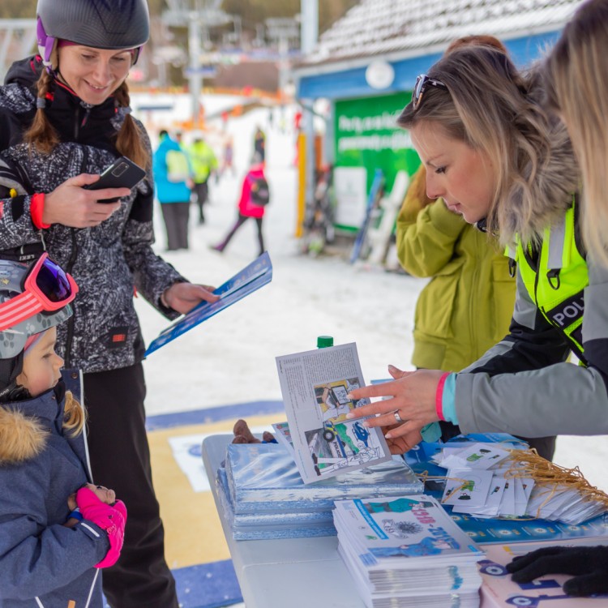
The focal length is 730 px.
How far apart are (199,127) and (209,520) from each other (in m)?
26.2

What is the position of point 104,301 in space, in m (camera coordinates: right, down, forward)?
(-0.55, -0.01, 1.99)

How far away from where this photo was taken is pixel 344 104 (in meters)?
10.7

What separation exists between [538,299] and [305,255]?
980 centimetres

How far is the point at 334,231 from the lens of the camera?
11.2 metres

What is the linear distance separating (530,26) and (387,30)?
3558mm

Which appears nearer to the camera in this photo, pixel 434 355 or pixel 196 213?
pixel 434 355

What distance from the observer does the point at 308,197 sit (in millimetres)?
11461

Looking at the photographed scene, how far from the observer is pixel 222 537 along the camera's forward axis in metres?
2.95

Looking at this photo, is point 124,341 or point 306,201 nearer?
point 124,341

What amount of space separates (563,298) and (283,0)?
5985 cm

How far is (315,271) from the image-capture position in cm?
970

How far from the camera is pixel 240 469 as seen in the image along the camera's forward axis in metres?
1.51

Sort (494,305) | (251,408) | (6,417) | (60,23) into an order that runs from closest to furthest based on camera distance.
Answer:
(6,417) < (60,23) < (494,305) < (251,408)

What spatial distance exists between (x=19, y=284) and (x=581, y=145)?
112 centimetres

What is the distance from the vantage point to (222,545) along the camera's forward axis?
290 centimetres

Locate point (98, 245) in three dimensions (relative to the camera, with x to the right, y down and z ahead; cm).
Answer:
(-57, -16, 202)

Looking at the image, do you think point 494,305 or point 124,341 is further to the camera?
point 494,305

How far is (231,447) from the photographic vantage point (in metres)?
1.62

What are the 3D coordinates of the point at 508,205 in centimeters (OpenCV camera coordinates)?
(39, -19, 140)

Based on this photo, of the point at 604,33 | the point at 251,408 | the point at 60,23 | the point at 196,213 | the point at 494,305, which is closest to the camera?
the point at 604,33

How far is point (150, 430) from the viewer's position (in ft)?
13.4

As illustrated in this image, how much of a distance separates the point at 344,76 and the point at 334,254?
259 cm
